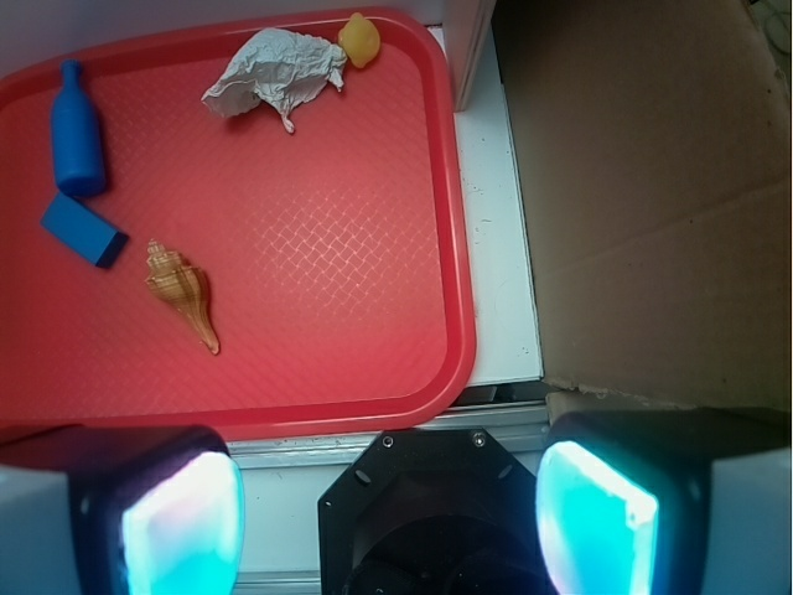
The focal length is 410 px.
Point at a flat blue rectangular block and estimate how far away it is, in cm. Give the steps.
Location: (84, 231)
Edges: (70, 249), (95, 213)
Apparent span = sqrt((95 - 70)^2 + (249 - 213)^2) = 44 px
Physical span: about 3.2 cm
Depth = focal length * physical span / apparent span = 410 * 3.2 / 44 = 29.8 cm
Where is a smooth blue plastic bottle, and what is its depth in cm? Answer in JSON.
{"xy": [76, 132], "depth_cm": 28.5}
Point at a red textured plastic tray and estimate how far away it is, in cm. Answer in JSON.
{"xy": [348, 299], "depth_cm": 29.2}
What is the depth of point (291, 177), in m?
0.298
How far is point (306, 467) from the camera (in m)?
0.288
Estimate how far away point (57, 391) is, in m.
0.287
